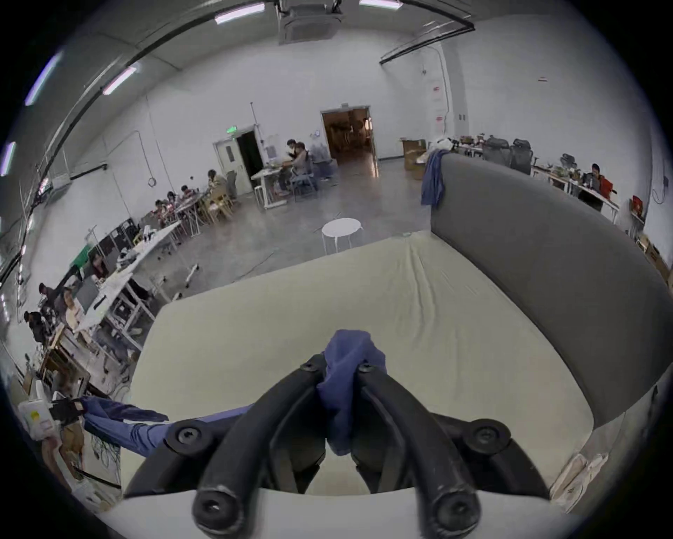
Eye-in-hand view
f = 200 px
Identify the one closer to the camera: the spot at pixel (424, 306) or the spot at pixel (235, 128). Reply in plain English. It looks like the spot at pixel (424, 306) is nearer.
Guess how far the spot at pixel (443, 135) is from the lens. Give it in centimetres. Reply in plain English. It's about 539.9 centimeters away.
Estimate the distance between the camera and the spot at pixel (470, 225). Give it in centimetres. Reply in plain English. Somewhere near 81.3 centimeters.
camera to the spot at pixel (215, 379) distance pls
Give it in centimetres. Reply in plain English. Around 63.1 centimeters.
